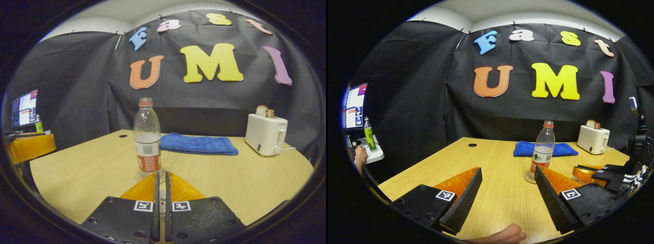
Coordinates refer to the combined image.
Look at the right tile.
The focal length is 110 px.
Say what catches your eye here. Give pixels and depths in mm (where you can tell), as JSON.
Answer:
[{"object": "clear water bottle", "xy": [542, 152]}, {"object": "white toaster", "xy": [593, 139], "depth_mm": 361}, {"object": "round coaster", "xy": [528, 177], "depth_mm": 285}]

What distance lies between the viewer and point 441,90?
0.77 m

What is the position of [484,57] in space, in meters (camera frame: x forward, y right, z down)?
(0.758, -0.077, -0.612)

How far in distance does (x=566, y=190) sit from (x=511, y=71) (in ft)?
2.63

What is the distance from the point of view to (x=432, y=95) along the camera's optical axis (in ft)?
2.33

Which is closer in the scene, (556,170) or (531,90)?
(556,170)

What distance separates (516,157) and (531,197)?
10.32 inches

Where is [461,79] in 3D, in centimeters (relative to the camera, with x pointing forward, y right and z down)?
(77.5, -24.6, -37.9)

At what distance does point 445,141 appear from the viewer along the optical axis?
813 millimetres

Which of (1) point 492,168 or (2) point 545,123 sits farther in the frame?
(1) point 492,168

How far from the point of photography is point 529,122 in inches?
25.67

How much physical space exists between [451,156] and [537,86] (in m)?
0.68

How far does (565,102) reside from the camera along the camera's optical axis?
1.819 ft

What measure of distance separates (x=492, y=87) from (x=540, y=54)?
472 millimetres

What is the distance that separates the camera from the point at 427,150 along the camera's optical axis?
68.8 cm

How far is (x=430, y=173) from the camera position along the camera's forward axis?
0.954 ft

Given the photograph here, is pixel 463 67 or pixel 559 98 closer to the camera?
pixel 559 98

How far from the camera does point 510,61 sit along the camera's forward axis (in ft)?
2.28
